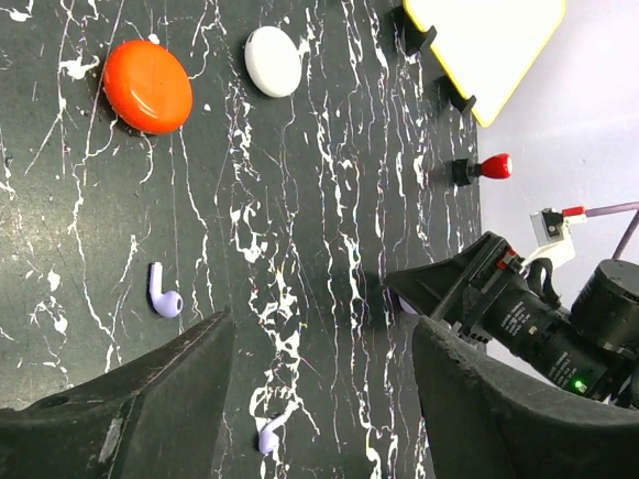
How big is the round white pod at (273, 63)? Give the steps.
True size ≈ 4.9 cm
Endpoints: (273, 26), (273, 97)
Apparent size = 97 - 26 = 71 px
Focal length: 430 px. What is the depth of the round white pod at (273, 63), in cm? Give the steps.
Depth = focal length * true size / apparent size = 430 * 4.9 / 71 = 29.7 cm
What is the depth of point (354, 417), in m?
0.414
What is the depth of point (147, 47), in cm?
23.0
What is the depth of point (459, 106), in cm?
61.3
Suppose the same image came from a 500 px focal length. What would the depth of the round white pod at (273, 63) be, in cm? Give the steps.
Depth = focal length * true size / apparent size = 500 * 4.9 / 71 = 34.5 cm
